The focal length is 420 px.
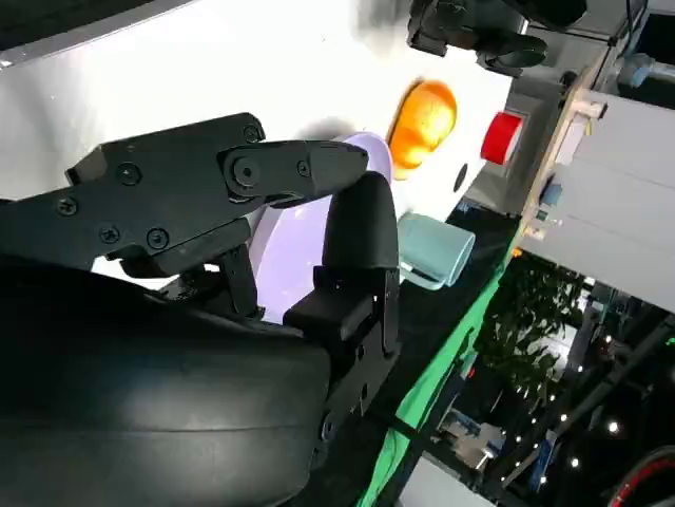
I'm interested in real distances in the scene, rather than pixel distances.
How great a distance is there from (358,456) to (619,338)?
15.681 ft

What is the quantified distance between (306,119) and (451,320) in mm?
833

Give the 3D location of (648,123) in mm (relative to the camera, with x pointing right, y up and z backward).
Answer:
(1349, 585, -1779)

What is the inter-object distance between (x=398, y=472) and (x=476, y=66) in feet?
3.274

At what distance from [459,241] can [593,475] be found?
16.858 ft

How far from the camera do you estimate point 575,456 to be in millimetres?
4452

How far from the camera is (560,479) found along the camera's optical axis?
14.528 feet

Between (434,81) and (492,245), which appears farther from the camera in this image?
(492,245)

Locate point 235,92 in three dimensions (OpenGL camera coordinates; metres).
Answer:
(-0.057, 0.092, -0.230)

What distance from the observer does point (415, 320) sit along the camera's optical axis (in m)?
1.021

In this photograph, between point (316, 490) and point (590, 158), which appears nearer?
point (316, 490)

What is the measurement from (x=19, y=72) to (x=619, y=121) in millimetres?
2238

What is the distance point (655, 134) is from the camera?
70.45 inches

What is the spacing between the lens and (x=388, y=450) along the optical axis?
2.916ft

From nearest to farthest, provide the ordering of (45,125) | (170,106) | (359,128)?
1. (45,125)
2. (170,106)
3. (359,128)

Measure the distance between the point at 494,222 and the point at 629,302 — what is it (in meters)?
4.290

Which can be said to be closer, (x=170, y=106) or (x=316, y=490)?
(x=170, y=106)

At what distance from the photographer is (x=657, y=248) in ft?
6.858

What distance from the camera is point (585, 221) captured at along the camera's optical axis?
2.193 m

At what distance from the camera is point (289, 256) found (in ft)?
1.152

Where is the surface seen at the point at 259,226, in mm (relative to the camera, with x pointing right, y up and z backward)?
(-53, 21, -281)

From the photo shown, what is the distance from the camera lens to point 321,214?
0.370 m

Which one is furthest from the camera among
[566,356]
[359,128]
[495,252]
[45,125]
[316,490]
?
[566,356]
